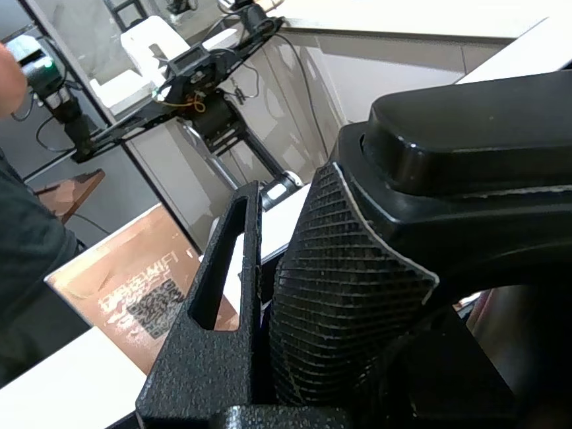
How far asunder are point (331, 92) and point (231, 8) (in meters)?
0.414

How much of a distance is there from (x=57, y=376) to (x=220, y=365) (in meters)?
0.504

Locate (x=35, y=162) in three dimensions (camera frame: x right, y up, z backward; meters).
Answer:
(-0.801, 0.166, -1.337)

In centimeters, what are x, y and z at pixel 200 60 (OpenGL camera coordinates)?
(-23.3, 41.9, -116.6)

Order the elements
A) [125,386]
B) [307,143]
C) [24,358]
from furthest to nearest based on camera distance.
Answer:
[307,143] → [24,358] → [125,386]

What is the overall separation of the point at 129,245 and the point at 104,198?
132.8 cm

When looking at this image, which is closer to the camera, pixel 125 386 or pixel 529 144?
pixel 529 144

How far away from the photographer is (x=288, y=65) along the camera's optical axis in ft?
5.044

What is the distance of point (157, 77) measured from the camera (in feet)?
4.215

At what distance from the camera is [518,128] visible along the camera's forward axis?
0.049 m

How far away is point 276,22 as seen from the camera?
4.479 ft

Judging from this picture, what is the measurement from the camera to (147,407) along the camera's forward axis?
66mm

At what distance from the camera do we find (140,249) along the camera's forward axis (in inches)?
12.95

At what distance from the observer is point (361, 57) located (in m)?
1.178

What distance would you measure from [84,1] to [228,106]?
82.2 cm

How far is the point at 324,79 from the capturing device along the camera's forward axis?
4.666 ft

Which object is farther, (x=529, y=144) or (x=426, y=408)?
(x=426, y=408)

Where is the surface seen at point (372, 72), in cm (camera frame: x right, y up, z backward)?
(23.3, 38.4, -118.1)

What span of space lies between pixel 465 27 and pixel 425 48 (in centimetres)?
14.0

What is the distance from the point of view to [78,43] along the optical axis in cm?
165.9

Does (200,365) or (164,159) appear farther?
(164,159)

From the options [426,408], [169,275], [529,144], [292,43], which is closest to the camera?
[529,144]

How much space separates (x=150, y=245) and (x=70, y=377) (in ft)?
0.821
